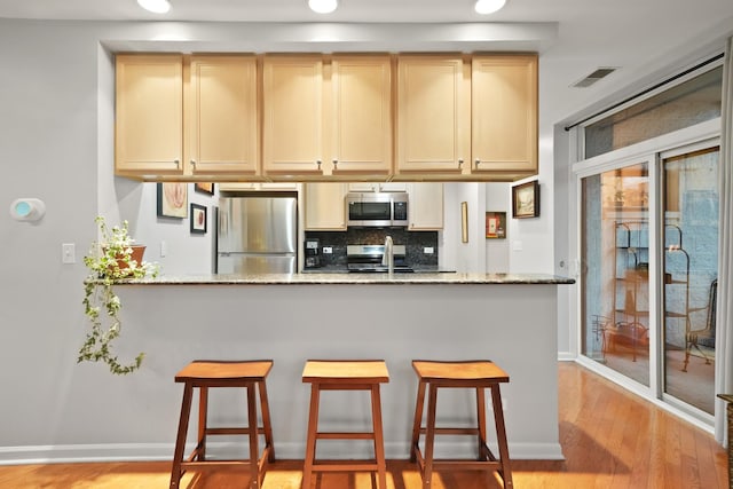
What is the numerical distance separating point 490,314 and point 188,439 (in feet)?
6.21

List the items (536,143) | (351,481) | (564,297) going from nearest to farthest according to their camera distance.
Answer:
(351,481) < (536,143) < (564,297)

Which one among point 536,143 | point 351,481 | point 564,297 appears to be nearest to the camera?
point 351,481

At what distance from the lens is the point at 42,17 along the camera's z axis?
8.17ft

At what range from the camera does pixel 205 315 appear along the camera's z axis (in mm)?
2516

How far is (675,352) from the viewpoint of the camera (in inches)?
130

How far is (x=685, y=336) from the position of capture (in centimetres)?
320

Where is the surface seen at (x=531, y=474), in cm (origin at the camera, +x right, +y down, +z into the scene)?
(90, 125, 235)

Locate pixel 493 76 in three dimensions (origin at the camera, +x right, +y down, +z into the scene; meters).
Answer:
(0.78, -1.04, 2.68)

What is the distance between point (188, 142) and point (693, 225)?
3.48 metres

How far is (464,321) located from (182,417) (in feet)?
5.13

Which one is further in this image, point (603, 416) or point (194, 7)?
point (603, 416)

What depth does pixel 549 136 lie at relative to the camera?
449 centimetres

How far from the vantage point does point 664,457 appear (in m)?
2.55

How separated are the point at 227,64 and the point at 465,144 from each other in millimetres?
1546

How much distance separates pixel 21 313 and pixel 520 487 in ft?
9.52

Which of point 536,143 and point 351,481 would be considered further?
point 536,143

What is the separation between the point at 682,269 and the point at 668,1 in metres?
1.86

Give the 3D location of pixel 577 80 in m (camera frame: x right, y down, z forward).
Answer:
(1.65, -1.28, 3.40)

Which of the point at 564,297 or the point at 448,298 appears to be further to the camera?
the point at 564,297

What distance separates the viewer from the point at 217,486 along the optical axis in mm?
2244

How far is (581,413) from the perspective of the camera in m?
3.18

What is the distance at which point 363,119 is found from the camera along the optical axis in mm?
2693
